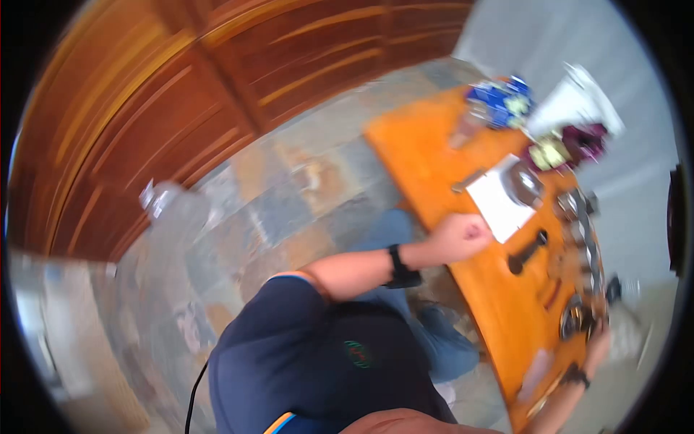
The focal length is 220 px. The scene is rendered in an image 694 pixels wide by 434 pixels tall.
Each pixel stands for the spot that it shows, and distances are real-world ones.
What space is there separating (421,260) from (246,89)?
1.14 metres

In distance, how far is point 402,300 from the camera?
1.860ft

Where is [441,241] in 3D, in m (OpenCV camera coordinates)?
(0.159, 0.036, 0.348)

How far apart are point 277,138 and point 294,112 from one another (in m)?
0.20

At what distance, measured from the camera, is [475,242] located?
330 mm

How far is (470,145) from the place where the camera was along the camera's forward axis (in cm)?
41.7

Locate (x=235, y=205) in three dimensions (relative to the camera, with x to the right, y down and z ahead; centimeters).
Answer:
(-63.0, -8.3, 116.2)

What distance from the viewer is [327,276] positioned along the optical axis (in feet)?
1.20

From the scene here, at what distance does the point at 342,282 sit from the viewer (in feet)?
1.21

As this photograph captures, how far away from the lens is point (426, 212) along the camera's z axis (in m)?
0.41

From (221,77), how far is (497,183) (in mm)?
1156

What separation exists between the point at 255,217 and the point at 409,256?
1021mm

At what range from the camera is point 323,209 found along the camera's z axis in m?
1.18

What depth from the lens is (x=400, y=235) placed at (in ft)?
2.75

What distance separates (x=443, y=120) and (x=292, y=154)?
94.6cm

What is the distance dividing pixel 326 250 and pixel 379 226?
351 millimetres

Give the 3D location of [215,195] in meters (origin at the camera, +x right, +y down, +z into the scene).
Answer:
(-0.769, -0.146, 1.151)

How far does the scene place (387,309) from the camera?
1.631 ft
